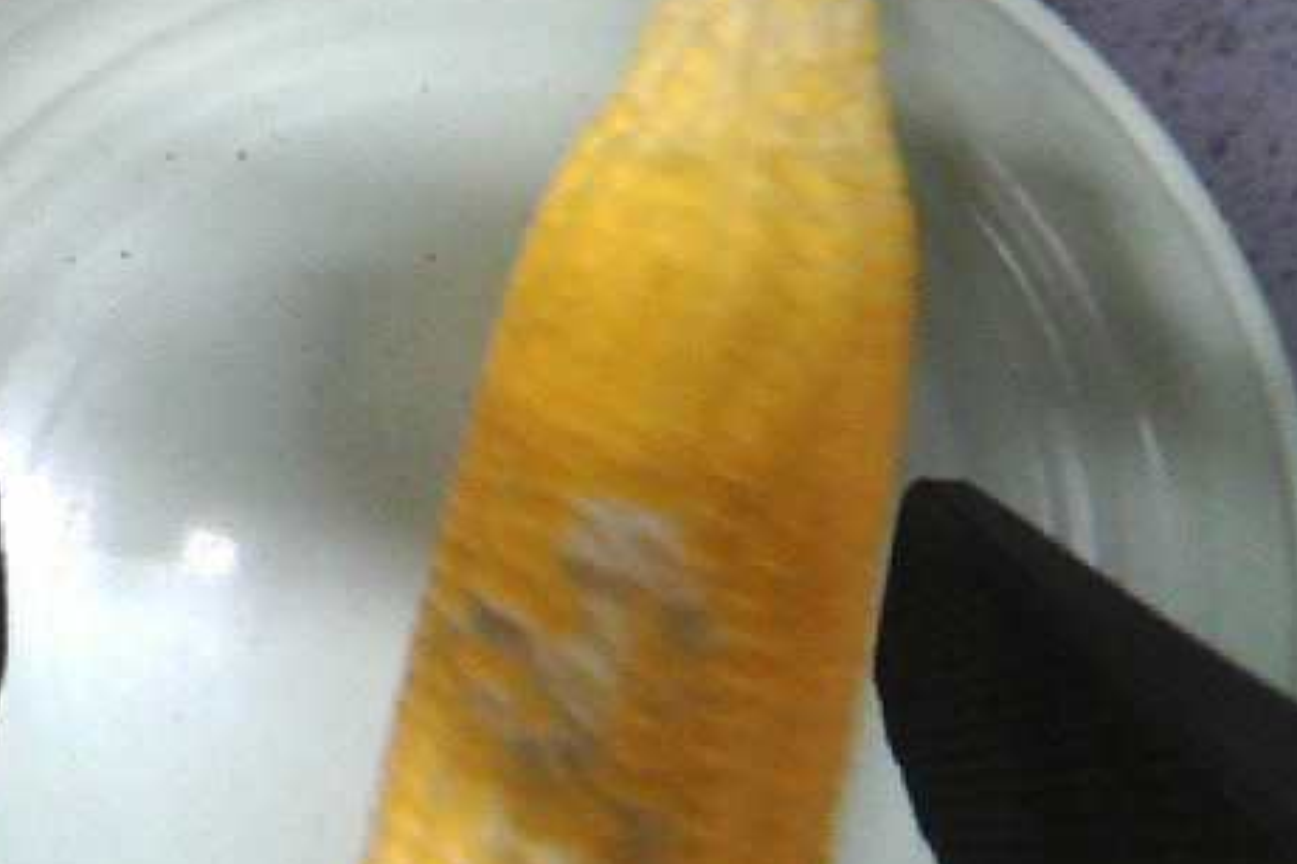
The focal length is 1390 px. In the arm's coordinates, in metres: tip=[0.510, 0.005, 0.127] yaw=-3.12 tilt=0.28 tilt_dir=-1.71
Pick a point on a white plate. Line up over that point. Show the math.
White plate: at (142, 232)
Where the gripper would land: (458, 537)
Error right in the picture ≈ -0.038 m
Error up in the picture ≈ 0.023 m
Picture right, in the arm's axes = (cos(yaw), sin(yaw)) = (cos(-3.12), sin(-3.12)) = (-1.000, -0.022)
Picture up, in the arm's axes = (-sin(yaw), cos(yaw)) = (0.022, -1.000)
Move = error right · picture right + error up · picture up = -0.038 · (-1.000, -0.022) + 0.023 · (0.022, -1.000) = (0.039, -0.022) m
Target = tip + move = (0.510, 0.005) + (0.039, -0.022) = (0.549, -0.017) m
Distance to move = √(0.039² + (-0.022)²) = 0.045 m
Lined up before moving (within 0.02 m)? 0.045 ≥ 0.02, so no
